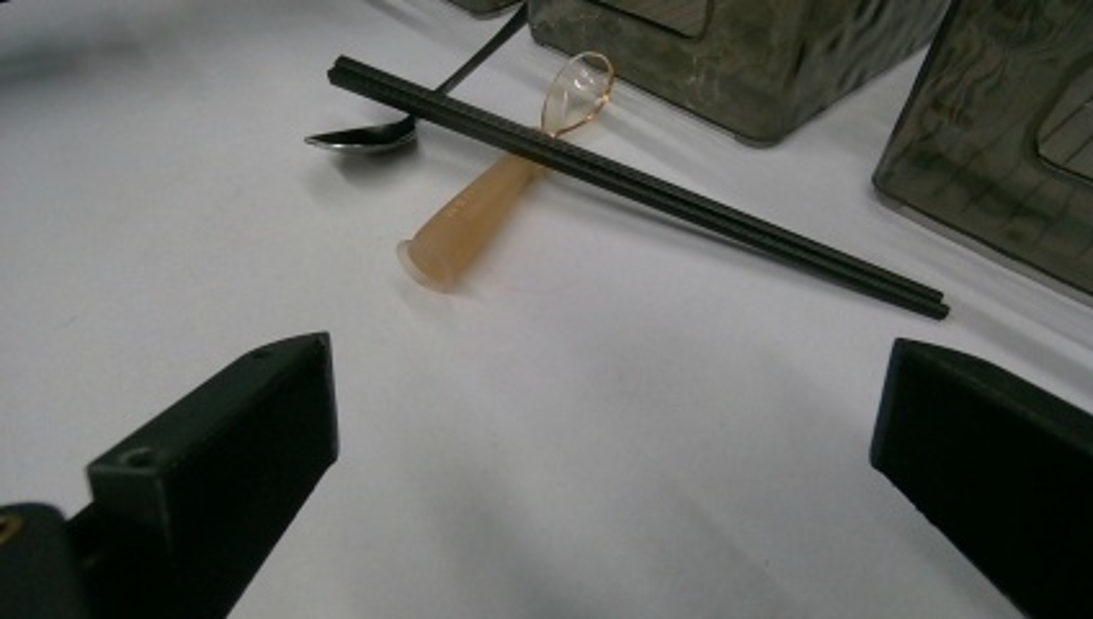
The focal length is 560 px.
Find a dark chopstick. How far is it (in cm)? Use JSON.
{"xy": [354, 76], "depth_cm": 22.4}
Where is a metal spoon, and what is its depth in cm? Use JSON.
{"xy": [369, 140], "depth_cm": 22.4}
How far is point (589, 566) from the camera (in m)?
0.124
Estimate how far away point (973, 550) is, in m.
0.073
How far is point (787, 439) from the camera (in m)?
0.139
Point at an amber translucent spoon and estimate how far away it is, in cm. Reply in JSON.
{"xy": [452, 238], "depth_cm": 18.0}
